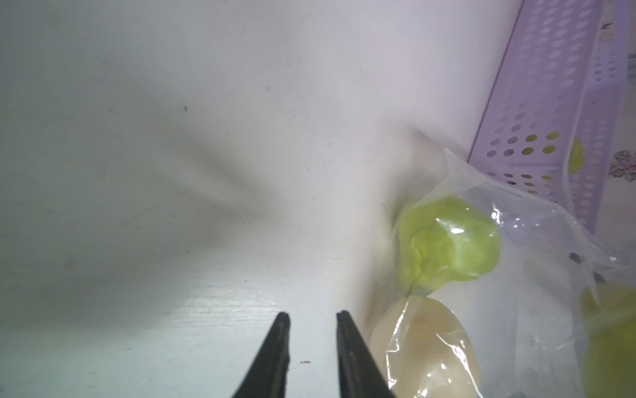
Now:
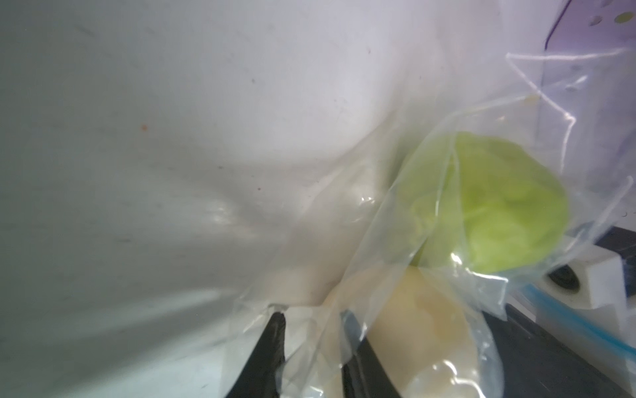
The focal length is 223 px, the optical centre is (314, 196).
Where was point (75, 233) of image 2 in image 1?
[148, 307]
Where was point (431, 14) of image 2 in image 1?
[351, 176]
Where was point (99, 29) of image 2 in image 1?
[182, 216]
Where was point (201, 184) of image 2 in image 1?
[214, 279]
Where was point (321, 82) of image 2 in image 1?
[283, 220]
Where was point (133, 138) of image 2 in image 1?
[185, 257]
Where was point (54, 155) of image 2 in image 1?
[152, 268]
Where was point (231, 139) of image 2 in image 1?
[232, 254]
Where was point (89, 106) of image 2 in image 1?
[171, 246]
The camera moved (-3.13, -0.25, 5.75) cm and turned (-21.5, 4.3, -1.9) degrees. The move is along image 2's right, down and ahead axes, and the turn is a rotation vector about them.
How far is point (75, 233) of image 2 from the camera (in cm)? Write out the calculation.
Same point in image 1: (148, 307)
Lens distortion: small, but non-square pixels can throw off triangulation
Depth ≈ 5.4 cm
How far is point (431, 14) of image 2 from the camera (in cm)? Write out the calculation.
Same point in image 1: (351, 176)
Lens distortion: small, but non-square pixels can throw off triangulation
Depth ≈ 9.1 cm
